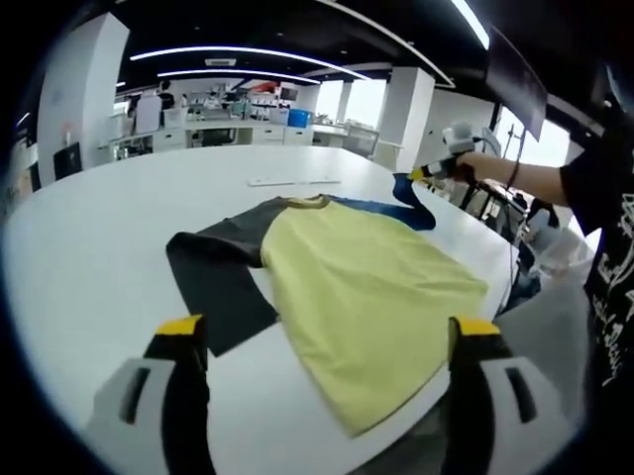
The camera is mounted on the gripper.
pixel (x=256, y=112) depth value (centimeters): 495.1
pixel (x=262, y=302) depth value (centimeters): 23.0
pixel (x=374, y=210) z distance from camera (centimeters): 51.5
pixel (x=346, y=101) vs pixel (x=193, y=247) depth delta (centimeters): 549.7
